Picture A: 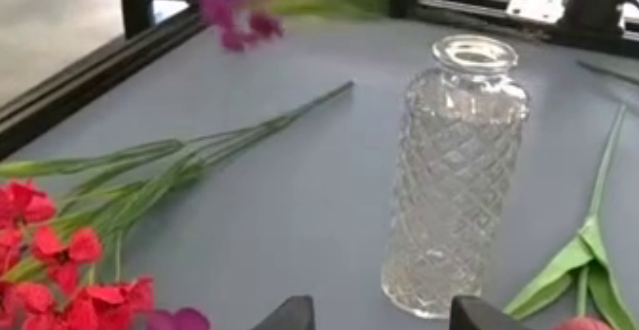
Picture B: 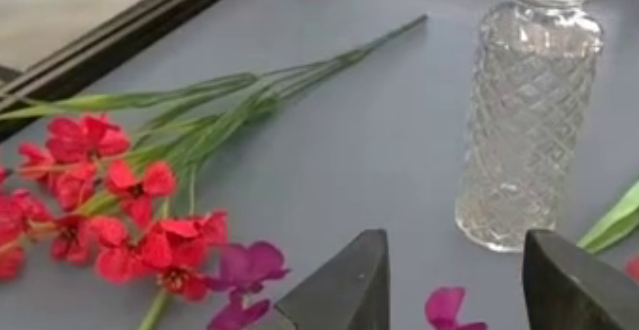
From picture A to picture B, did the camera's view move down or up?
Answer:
down
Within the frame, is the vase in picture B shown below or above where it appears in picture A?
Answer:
above
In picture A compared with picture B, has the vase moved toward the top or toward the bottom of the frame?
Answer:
toward the bottom
